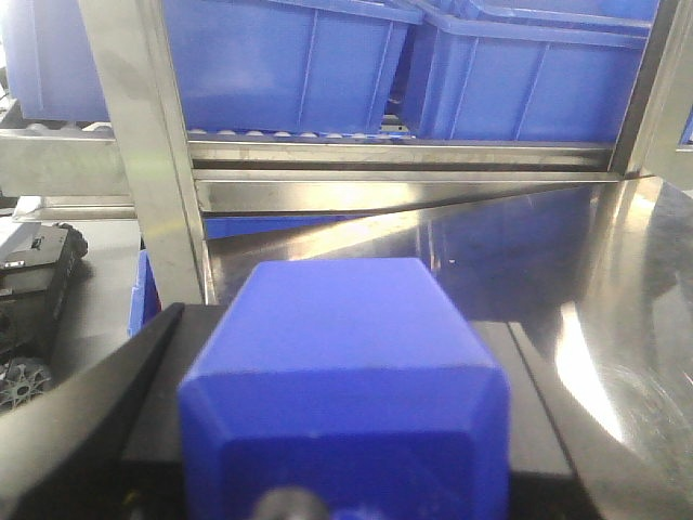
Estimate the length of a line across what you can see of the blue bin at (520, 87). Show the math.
Physical size ~ 14.5 cm
Endpoints: (512, 139), (530, 26)
Apparent size = sqrt((530 - 512)**2 + (139 - 26)**2) = 114 px
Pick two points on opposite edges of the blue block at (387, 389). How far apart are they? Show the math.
Physical size ~ 4.1 cm
Endpoints: (180, 389), (508, 389)
Apparent size = 508 - 180 = 328 px
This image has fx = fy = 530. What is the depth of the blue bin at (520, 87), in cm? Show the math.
Distance = focal length * physical size / apparent size = 530 * 14.5 / 114 = 67.4 cm
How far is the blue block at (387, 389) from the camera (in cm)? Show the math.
Distance = focal length * physical size / apparent size = 530 * 4.1 / 328 = 6.6 cm
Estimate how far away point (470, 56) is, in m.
0.639
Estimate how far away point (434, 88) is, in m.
0.665
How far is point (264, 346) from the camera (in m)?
0.075
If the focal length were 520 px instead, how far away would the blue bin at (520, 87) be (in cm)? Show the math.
Distance = focal length * physical size / apparent size = 520 * 14.5 / 114 = 66.1 cm
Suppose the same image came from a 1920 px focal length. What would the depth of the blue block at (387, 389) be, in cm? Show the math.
Distance = focal length * physical size / apparent size = 1920 * 4.1 / 328 = 24.0 cm
